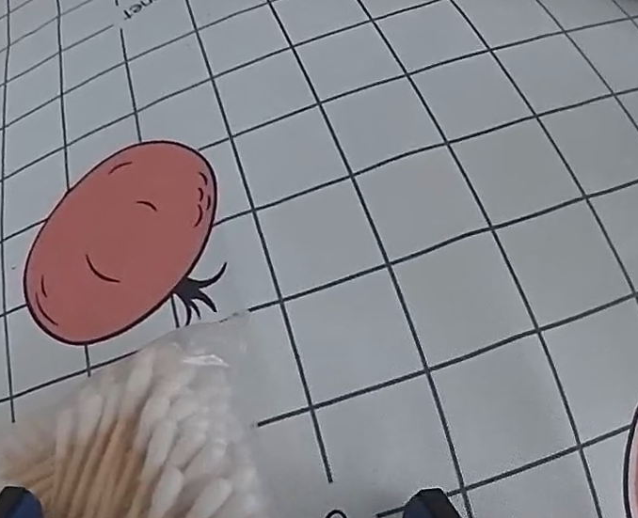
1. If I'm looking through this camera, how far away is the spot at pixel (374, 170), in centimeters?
16.1 cm.
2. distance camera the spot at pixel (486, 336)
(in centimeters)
13.6 cm.
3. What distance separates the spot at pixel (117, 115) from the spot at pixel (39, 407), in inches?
4.2 in.
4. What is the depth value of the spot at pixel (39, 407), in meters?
0.150 m.
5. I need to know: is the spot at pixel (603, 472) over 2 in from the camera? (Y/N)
Y.
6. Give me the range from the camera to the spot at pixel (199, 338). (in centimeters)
14.9 cm.
